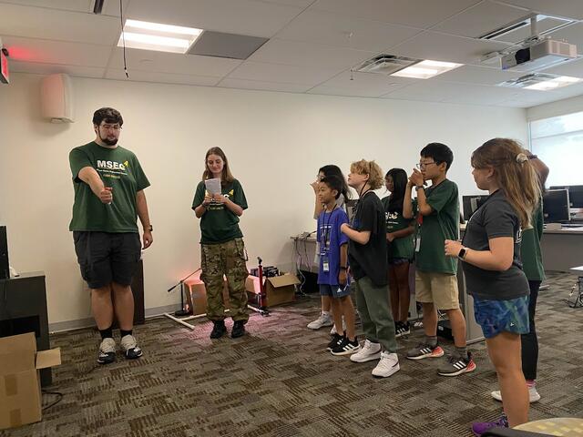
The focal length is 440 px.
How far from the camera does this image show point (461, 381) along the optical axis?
102 inches

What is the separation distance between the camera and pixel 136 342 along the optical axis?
11.3ft

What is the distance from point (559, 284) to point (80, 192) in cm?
518

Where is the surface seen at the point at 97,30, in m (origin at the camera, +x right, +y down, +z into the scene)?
(-1.42, -1.38, 3.20)

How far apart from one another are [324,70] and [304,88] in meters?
0.73

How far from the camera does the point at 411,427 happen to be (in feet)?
6.89

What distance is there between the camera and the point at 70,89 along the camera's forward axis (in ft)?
13.5

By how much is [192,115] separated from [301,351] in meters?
2.87

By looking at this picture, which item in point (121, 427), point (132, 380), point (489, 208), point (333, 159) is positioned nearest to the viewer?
point (489, 208)

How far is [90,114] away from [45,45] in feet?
3.09

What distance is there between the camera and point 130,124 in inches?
177

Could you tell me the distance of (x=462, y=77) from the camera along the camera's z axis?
5.14 m

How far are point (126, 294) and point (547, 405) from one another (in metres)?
2.74

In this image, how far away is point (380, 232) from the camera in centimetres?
265

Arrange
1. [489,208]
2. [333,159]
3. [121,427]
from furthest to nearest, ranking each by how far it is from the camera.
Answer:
1. [333,159]
2. [121,427]
3. [489,208]

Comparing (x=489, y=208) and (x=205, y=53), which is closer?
(x=489, y=208)

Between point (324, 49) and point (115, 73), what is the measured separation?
2.01 metres

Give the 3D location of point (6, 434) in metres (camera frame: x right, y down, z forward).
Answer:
(-1.43, 1.09, 2.20)

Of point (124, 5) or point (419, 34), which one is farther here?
point (419, 34)

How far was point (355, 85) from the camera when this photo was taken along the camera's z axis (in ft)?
17.1

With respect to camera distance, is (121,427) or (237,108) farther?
(237,108)

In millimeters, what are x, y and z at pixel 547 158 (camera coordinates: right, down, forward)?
(4201, -981, 7191)

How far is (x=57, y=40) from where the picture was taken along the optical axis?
3350 millimetres
